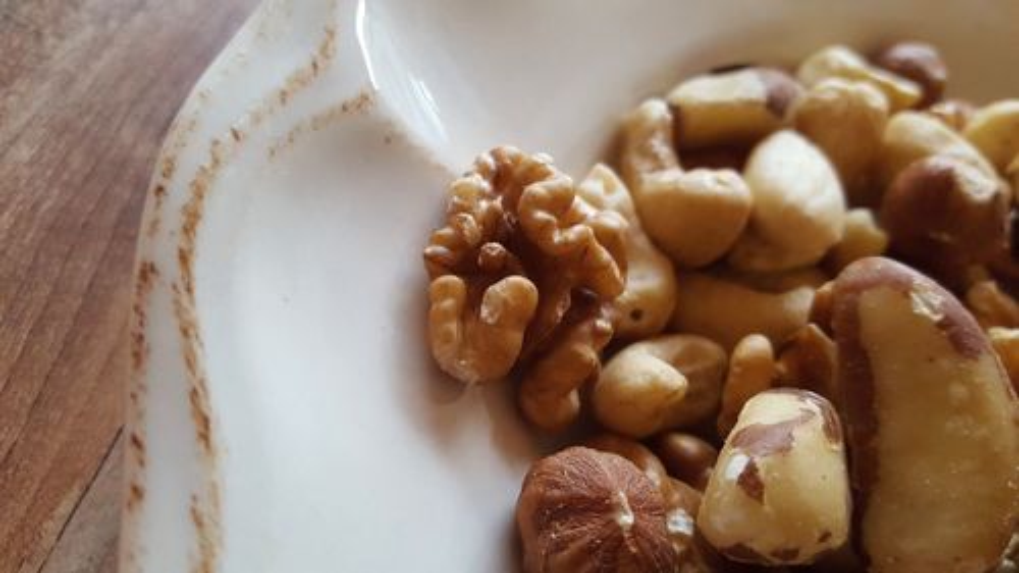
Does a 3.2 centimetres opening suffice to grasp the hazelnut at (x=946, y=215) across its width?
1: Yes
2: No
1

What's the minimum gripper opening that fits around the roasted nut at (x=514, y=264)?
2.4 centimetres

Quick check: width of the pale yellow nut at (x=779, y=482)?
1.4 centimetres

Next: overall length of the blurred nut in background at (x=789, y=206).
1: 2.7 centimetres
2: 1.6 centimetres
2

